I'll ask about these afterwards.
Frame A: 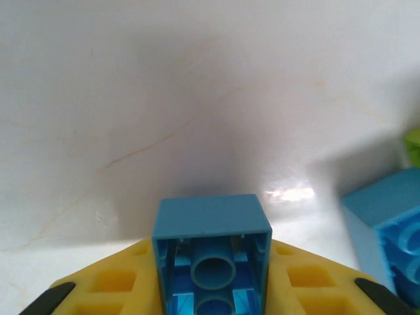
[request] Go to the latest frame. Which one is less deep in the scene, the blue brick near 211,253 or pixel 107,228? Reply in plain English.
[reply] The nearer one is the blue brick near 211,253.
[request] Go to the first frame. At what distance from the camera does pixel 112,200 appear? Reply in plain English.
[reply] Somewhere near 9.5 cm.
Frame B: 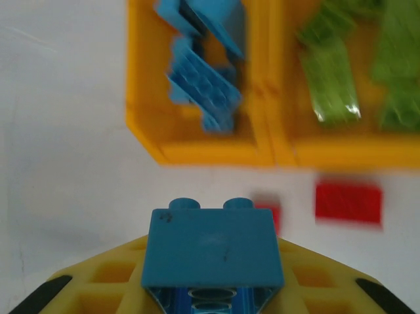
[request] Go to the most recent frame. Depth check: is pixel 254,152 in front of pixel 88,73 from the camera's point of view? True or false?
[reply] true
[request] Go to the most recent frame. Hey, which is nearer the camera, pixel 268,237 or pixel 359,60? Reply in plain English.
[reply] I'd say pixel 268,237.
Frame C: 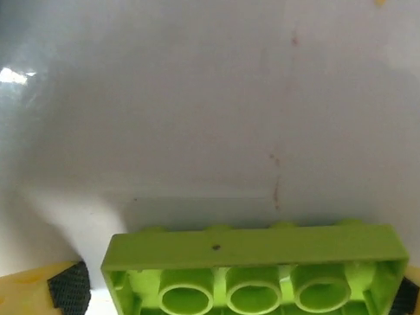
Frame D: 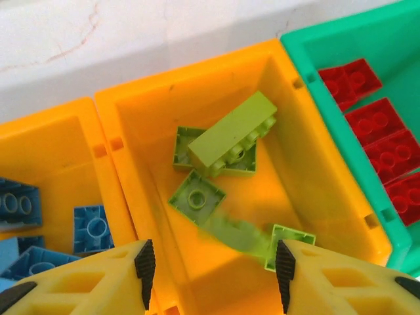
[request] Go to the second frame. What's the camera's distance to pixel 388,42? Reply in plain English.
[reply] 18.6 cm from the camera.
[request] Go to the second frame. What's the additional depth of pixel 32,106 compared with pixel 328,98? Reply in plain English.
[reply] 20.2 cm farther.
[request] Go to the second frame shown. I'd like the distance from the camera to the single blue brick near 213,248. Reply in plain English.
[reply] I'd estimate 5.9 cm.
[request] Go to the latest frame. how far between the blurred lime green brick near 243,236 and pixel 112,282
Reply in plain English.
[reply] Roughly 12.8 cm.
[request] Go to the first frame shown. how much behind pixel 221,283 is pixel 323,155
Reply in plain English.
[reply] It's 2.5 cm farther away.
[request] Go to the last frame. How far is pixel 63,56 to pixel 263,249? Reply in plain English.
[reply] 24.0 cm or so.
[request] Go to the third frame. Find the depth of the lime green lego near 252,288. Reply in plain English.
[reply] Looks like 8.4 cm.
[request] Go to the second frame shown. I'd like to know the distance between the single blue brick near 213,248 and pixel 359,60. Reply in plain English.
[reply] Straight line: 21.9 cm.
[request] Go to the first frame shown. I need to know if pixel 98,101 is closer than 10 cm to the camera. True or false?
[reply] true
